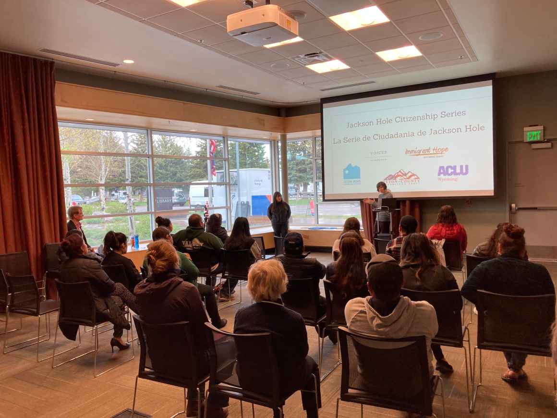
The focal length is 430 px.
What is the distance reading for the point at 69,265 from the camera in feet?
12.5

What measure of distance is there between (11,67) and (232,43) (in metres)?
2.89

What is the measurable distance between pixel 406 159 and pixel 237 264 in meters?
4.79

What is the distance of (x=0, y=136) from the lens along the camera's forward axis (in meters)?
5.50

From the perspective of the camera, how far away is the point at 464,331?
283 centimetres

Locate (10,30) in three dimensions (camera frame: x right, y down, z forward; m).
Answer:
(-2.97, -1.98, 4.78)

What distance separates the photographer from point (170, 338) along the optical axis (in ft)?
7.82

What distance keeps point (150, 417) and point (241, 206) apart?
7.89 m

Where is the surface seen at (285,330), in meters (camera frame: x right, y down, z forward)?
(0.04, 0.60, 2.13)

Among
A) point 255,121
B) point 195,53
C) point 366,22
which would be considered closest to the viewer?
point 366,22

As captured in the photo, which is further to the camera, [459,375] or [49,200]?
[49,200]

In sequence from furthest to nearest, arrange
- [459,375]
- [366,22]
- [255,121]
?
[255,121], [366,22], [459,375]

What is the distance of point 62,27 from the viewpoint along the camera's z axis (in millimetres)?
4773

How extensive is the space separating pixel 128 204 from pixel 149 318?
19.5 feet

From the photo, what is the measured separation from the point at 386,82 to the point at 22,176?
6208 mm

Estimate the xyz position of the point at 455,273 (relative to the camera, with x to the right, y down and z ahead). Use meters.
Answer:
(2.87, 1.05, 6.99)

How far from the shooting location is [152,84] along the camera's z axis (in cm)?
761

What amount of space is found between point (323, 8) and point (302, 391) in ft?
11.6

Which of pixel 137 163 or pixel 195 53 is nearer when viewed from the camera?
pixel 195 53

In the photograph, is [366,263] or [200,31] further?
[200,31]

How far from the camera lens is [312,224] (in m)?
11.1

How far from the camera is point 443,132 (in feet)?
26.7

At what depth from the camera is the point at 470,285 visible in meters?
2.88
